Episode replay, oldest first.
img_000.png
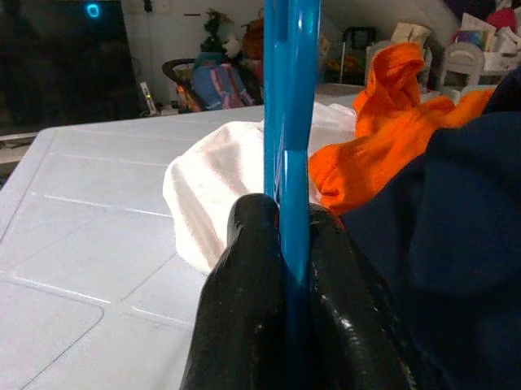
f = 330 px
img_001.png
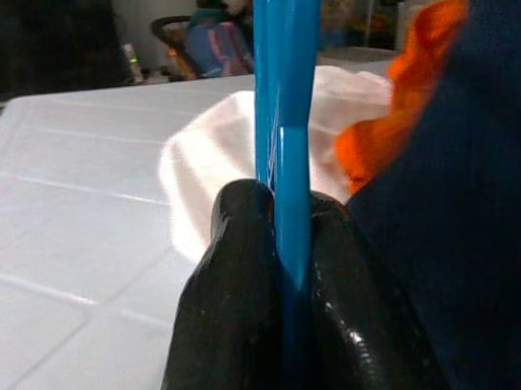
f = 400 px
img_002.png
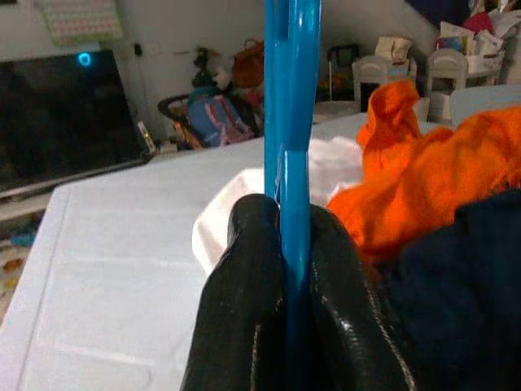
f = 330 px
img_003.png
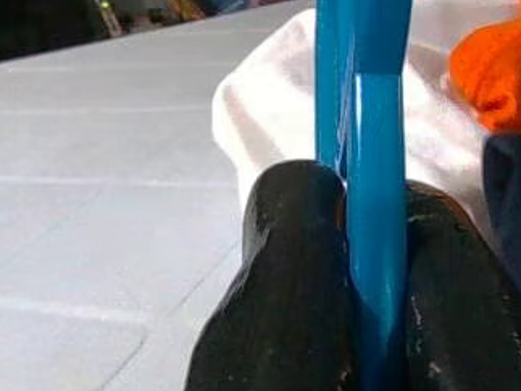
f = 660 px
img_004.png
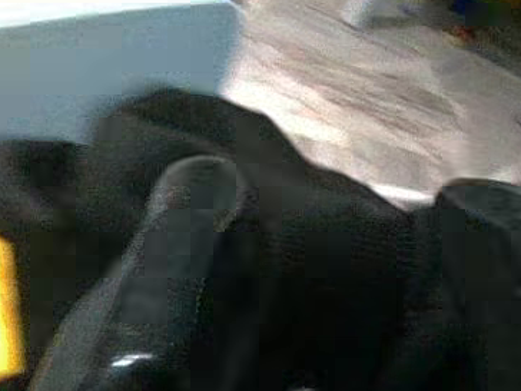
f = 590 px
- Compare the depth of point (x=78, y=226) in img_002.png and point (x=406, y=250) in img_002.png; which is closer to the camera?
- Point (x=406, y=250) in img_002.png.
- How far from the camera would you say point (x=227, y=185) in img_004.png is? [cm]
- 8.9 cm.
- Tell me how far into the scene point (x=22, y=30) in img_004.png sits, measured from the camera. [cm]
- 30.4 cm.
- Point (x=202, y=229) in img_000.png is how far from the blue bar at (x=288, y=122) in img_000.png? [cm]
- 15.3 cm.
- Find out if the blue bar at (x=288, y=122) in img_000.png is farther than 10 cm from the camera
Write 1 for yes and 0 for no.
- 0
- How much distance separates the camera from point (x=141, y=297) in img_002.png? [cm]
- 29.1 cm.
